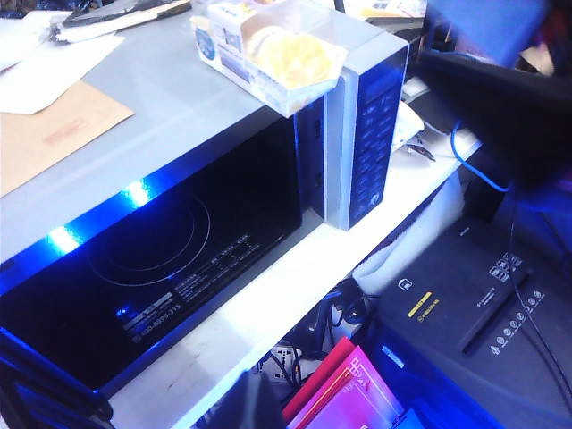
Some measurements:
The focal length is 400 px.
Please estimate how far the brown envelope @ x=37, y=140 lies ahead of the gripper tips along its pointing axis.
24.9 centimetres
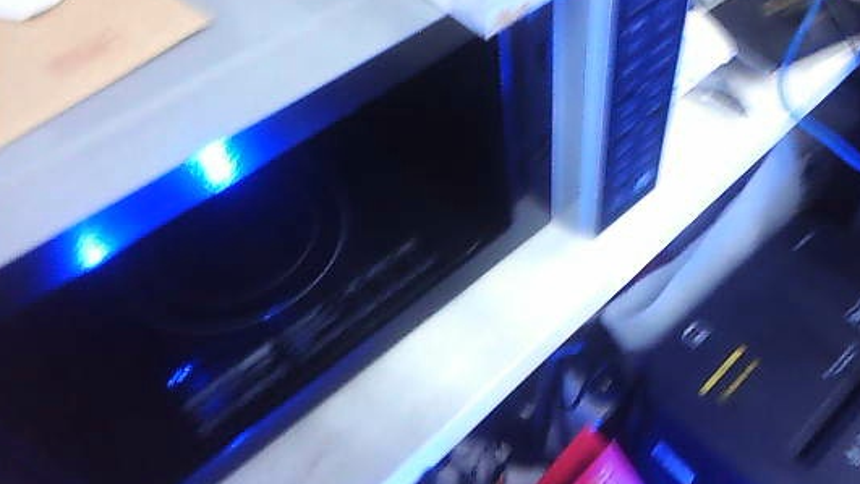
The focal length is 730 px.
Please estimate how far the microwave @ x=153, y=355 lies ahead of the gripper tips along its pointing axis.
29.7 centimetres
